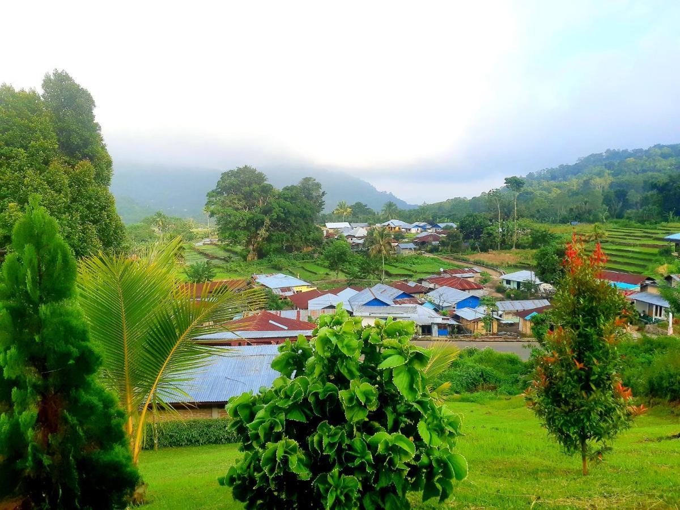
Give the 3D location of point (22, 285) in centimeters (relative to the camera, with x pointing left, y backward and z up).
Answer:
(209, -285, -20)

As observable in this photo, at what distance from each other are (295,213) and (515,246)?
2982 centimetres

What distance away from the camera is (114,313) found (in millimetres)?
3752

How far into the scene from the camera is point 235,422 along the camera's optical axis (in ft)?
8.77

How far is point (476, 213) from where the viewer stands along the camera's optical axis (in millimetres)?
63969

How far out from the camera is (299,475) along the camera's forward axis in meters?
2.34

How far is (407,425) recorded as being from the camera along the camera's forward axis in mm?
2520

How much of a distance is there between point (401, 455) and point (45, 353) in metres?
2.36

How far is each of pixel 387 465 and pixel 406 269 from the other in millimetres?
47666

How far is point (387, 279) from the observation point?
148ft

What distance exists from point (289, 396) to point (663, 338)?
2180 cm

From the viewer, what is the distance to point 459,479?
2414mm

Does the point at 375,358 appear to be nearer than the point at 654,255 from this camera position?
Yes

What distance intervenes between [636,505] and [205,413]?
10.2m

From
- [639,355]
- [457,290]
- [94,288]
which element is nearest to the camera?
[94,288]

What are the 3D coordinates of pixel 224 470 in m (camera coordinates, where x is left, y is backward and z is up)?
(1.78, -6.66, -3.32)

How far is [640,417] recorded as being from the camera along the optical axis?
42.3 ft

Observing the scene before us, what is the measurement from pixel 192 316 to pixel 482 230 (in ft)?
198

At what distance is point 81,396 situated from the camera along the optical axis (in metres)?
2.92

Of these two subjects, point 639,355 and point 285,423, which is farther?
point 639,355

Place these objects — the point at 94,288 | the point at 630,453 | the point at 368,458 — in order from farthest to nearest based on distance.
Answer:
the point at 630,453 → the point at 94,288 → the point at 368,458

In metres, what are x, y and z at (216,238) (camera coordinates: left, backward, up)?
(20.63, -72.25, 2.80)

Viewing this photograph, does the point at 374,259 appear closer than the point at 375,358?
No
